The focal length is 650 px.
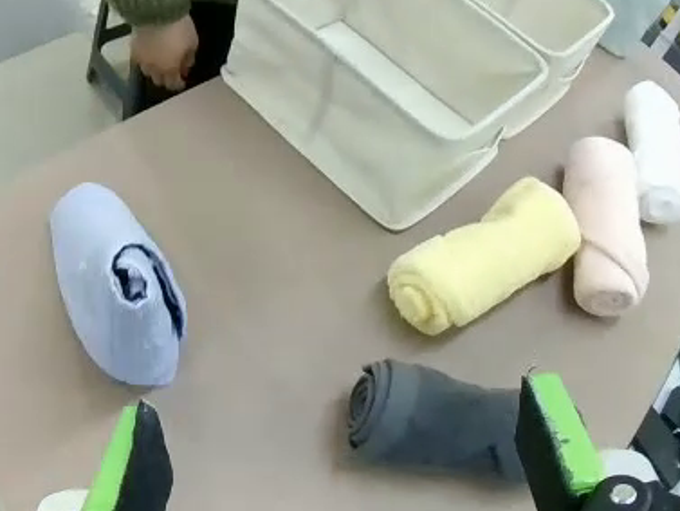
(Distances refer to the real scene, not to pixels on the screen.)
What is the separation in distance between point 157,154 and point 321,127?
16.5 cm

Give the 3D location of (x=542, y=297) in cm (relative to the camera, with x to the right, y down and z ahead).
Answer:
(21.6, 4.5, 67.5)

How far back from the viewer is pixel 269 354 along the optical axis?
1.805 ft

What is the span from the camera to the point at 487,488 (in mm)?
544

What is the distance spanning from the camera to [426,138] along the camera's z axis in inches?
21.97

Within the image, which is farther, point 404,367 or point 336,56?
point 336,56

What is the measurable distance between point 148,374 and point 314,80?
31.7 centimetres

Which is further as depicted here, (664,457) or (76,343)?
(664,457)

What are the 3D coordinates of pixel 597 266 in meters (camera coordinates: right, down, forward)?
(0.267, 0.013, 0.642)

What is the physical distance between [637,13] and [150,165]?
0.81m

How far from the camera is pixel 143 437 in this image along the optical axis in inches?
4.99

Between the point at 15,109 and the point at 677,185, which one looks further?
the point at 15,109

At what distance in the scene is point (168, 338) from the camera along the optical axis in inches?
16.92

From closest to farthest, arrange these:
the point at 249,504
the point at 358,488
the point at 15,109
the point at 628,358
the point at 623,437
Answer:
the point at 249,504 < the point at 358,488 < the point at 623,437 < the point at 628,358 < the point at 15,109

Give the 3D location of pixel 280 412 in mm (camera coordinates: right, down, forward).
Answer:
(-47, 129, 526)

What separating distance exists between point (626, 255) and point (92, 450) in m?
0.54

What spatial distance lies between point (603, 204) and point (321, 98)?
1.078 ft

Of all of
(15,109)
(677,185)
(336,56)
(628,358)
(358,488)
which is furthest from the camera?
(15,109)

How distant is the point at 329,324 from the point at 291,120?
0.721 feet

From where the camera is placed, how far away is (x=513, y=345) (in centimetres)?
63.1

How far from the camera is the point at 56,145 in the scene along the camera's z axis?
1606 millimetres

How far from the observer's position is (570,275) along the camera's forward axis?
704mm

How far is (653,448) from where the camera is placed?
77.6 centimetres
